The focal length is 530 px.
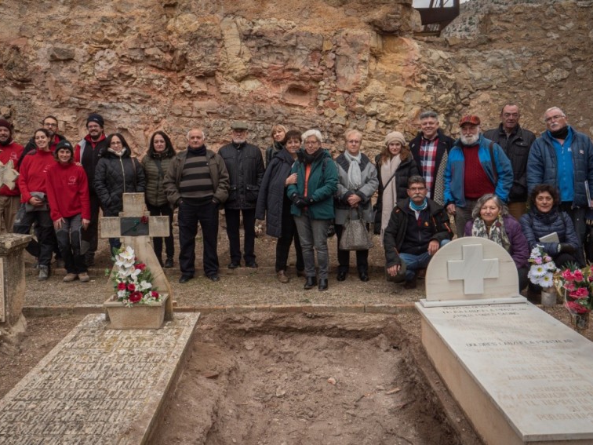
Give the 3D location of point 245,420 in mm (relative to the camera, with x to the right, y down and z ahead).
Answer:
(-433, 1688, 4557)

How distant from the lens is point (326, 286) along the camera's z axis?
6785mm

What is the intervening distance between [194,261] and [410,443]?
15.7ft

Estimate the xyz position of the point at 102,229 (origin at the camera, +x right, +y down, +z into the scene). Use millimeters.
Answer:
(-2010, 73, 5488)

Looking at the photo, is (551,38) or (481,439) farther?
(551,38)

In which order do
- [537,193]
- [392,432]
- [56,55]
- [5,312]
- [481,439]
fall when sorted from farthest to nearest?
[56,55], [537,193], [5,312], [392,432], [481,439]

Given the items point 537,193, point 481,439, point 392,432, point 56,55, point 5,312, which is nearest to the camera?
point 481,439

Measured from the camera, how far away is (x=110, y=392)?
3979 millimetres

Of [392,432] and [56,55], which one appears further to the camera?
[56,55]

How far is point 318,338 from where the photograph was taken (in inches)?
230

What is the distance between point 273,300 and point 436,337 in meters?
2.18

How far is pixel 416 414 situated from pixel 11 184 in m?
4.64

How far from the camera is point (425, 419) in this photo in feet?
14.6

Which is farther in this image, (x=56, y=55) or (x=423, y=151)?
(x=56, y=55)

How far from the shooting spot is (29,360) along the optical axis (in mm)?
4952

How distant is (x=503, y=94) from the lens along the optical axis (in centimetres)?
1049

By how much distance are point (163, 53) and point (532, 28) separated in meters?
7.13

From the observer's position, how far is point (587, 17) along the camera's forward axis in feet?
34.2

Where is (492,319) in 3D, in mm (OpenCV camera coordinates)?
(1773, 871, 4873)

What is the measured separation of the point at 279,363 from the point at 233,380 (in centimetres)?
63

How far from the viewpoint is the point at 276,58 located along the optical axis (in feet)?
32.6

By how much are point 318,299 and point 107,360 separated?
104 inches

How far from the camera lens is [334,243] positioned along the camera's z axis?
9347mm
